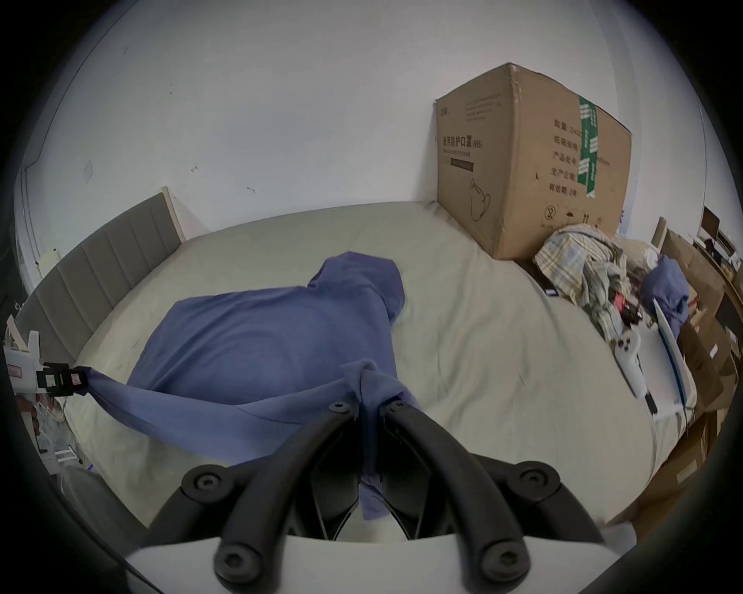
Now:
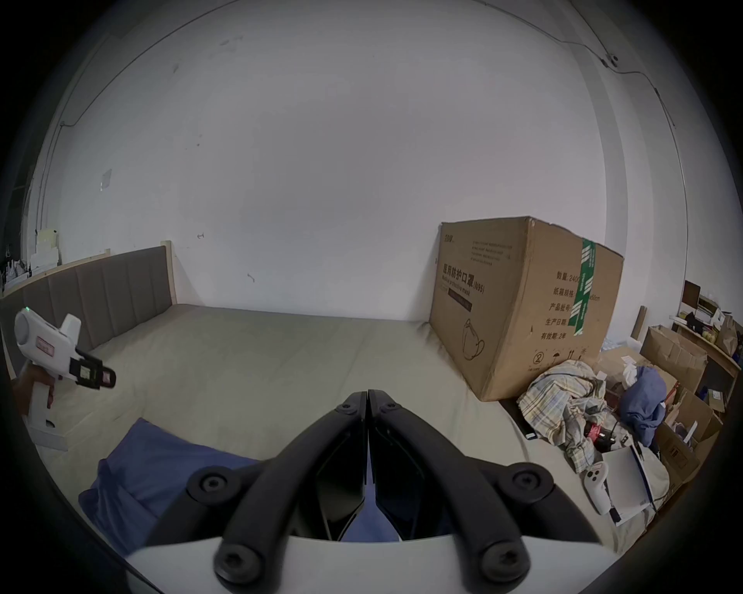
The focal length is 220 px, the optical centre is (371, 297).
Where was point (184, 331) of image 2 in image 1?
[195, 255]
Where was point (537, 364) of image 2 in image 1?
[550, 220]
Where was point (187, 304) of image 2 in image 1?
[195, 237]
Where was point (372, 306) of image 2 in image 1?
[376, 190]
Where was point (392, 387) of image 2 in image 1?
[399, 247]
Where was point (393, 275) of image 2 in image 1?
[392, 157]
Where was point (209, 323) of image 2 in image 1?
[218, 241]
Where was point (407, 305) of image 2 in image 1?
[412, 185]
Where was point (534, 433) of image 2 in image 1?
[555, 289]
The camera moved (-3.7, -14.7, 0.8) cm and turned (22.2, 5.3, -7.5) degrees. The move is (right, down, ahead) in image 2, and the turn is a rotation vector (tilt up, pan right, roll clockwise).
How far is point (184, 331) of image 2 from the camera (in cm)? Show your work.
In image 1: (195, 255)
Lens distortion: too large to triangulate
Depth by eye ≈ 70.0 cm
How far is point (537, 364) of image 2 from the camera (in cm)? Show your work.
In image 1: (550, 220)
Lens distortion: too large to triangulate
Depth by eye ≈ 48.3 cm
